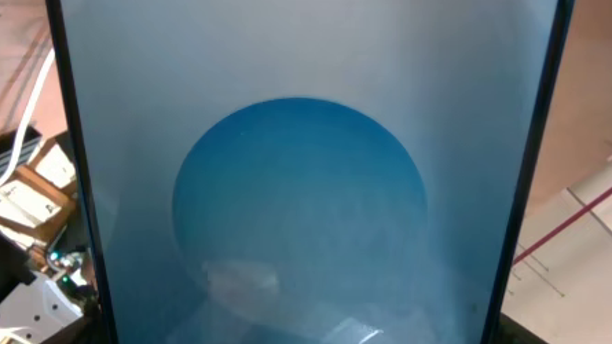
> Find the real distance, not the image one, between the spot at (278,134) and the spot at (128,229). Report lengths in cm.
3.2 cm.
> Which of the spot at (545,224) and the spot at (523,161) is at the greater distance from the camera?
The spot at (545,224).
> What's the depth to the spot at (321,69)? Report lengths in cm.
6.9 cm.
